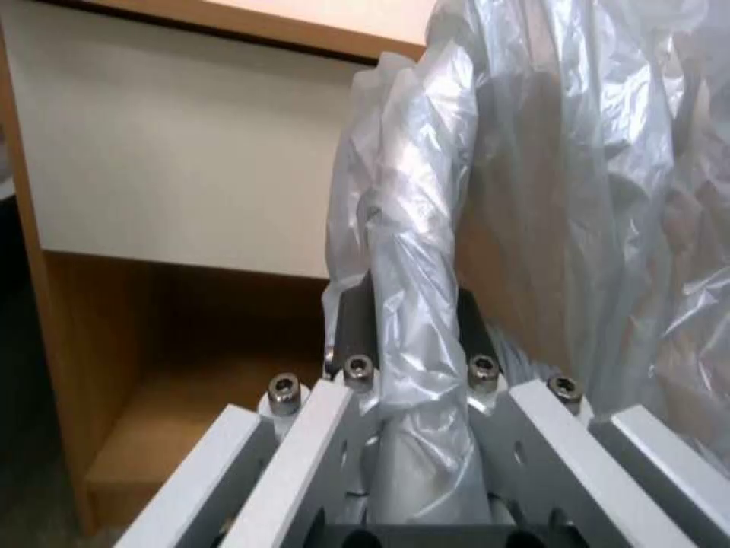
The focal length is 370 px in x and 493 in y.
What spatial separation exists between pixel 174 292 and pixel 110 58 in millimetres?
404

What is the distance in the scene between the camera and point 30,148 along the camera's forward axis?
285mm

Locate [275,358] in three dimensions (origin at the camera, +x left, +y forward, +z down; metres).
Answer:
(0.140, 0.578, 0.101)

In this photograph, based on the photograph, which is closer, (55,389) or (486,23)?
(486,23)

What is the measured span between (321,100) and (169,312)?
458mm

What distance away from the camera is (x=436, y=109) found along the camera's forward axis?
12.0cm

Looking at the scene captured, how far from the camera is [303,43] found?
0.27 metres

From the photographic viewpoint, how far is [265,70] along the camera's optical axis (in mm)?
283

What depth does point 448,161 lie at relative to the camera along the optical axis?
117mm

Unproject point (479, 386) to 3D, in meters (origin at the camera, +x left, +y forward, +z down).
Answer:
(-0.030, 0.097, 0.022)

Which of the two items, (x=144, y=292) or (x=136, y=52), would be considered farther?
(x=144, y=292)

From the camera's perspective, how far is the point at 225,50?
0.28 meters

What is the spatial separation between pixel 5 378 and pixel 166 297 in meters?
0.20

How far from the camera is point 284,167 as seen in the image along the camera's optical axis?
309 mm

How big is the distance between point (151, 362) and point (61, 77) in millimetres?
346

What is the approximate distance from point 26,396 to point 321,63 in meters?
0.54

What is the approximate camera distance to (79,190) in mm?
298

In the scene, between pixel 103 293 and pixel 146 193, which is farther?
pixel 103 293

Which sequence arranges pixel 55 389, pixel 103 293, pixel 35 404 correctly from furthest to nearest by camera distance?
1. pixel 35 404
2. pixel 103 293
3. pixel 55 389

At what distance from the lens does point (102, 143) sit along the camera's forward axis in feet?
0.95

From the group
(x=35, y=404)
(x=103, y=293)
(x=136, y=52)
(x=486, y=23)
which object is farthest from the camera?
(x=35, y=404)

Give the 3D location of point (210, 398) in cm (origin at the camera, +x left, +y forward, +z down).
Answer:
(21.1, 50.1, 12.8)

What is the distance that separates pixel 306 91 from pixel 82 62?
0.539 ft
